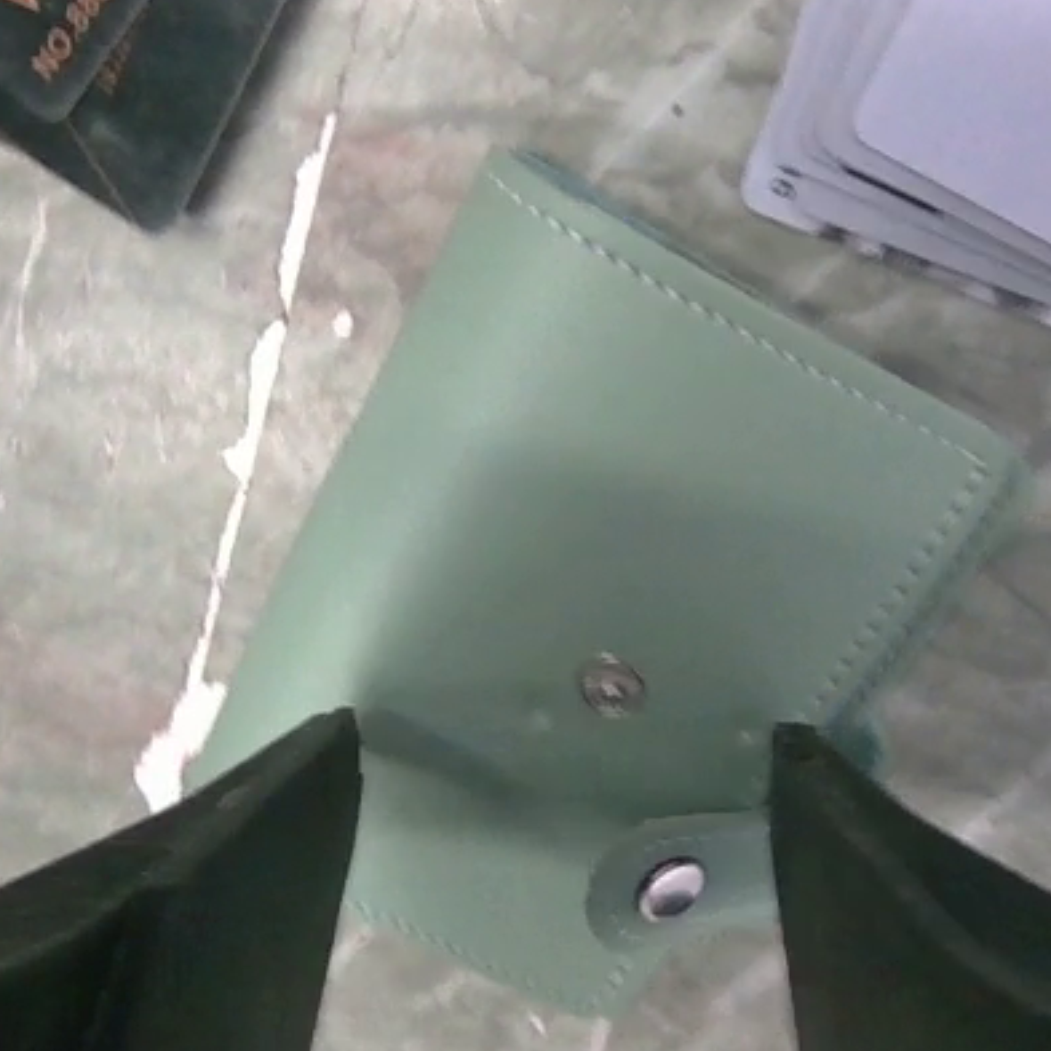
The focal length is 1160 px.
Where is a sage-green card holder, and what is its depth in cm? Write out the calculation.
Location: (653, 520)
Edge pixels: (396, 928), (771, 308)
Span in the image = sqrt((771 - 396)^2 + (928 - 308)^2) = 725 px
True span: about 9.6 cm
Distance from the camera = focal length * true span / span in the image = 1160 * 9.6 / 725 = 15.4 cm
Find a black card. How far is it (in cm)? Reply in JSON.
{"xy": [41, 14], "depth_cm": 13.4}
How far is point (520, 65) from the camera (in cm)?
14.0
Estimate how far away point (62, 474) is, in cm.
16.5
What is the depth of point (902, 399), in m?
0.134
